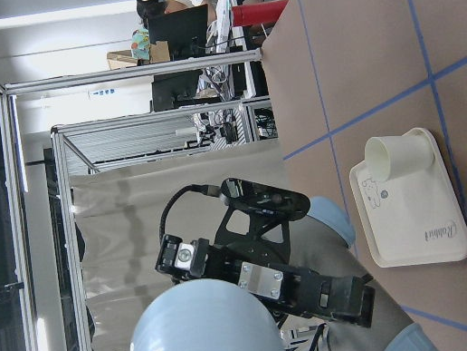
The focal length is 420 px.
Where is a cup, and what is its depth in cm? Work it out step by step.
Location: (391, 156)
Opposite edges: (398, 136), (400, 176)
Size in pixels = √((400 − 398)² + (176 − 136)²) = 40 px
True size ≈ 6.5 cm
Depth = focal length × true size ÷ size in pixels = 420 × 6.5 ÷ 40 = 68.2 cm
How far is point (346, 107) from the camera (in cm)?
94.8
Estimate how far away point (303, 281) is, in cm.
31.9
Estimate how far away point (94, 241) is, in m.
1.981
